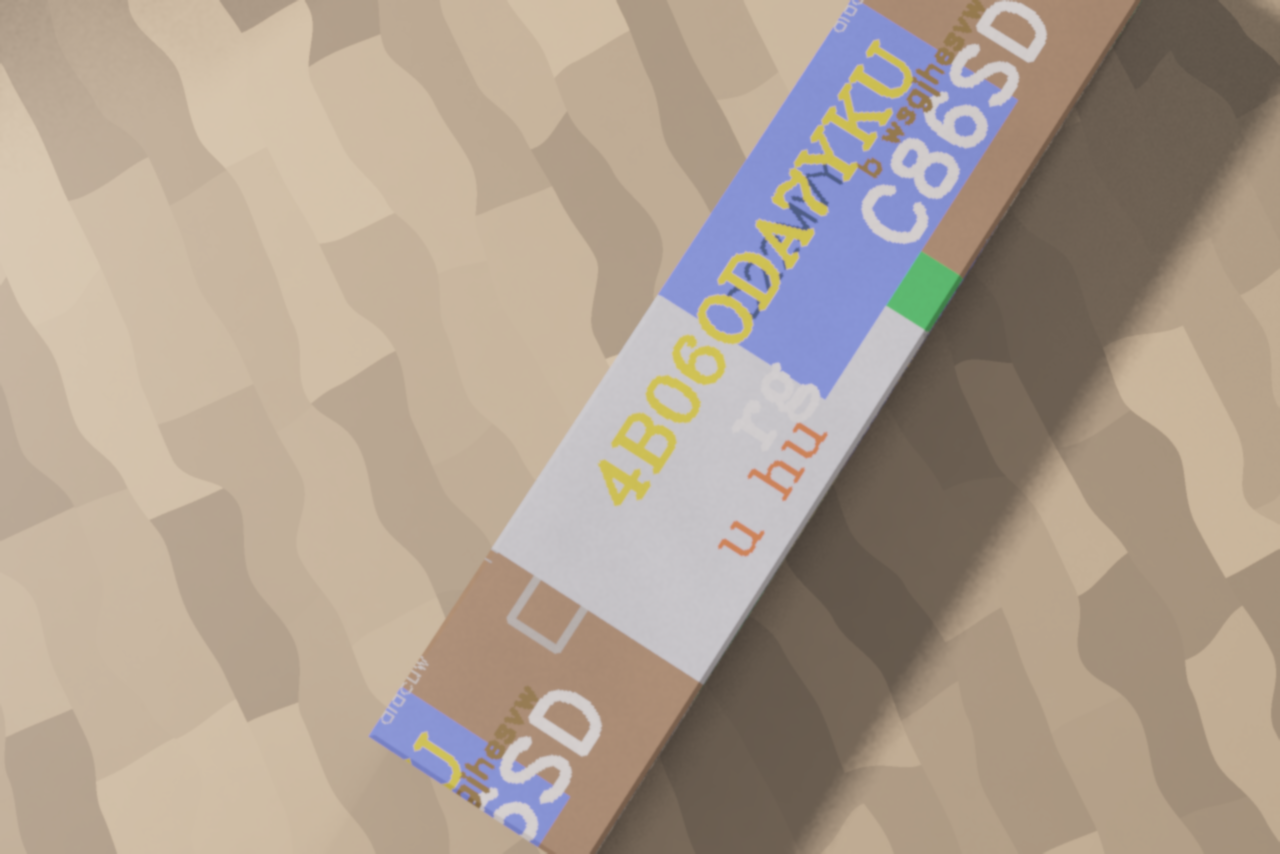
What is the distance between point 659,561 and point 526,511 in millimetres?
23

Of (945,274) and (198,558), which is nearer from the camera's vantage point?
(945,274)

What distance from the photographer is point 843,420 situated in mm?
463

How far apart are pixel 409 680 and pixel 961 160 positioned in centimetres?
12.4

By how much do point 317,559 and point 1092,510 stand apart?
13.9cm

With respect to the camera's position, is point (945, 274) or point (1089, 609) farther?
point (1089, 609)

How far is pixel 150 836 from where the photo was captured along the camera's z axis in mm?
500

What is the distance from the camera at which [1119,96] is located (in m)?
0.520

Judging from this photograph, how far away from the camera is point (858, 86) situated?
0.471 metres

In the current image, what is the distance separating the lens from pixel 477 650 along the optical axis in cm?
45.7

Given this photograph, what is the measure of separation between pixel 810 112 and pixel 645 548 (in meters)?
0.077

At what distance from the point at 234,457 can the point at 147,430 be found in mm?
16

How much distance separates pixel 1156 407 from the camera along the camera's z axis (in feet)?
1.680

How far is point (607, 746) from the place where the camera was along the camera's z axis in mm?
455

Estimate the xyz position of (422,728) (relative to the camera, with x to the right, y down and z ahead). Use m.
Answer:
(-0.035, 0.048, 0.456)

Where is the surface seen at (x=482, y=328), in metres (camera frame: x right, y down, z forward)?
(-0.028, -0.018, 0.513)

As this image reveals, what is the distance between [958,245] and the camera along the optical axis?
1.533 feet

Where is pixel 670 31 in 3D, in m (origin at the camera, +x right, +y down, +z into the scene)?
(0.006, -0.072, 0.521)

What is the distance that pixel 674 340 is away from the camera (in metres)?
0.465

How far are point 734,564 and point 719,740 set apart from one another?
0.055 metres
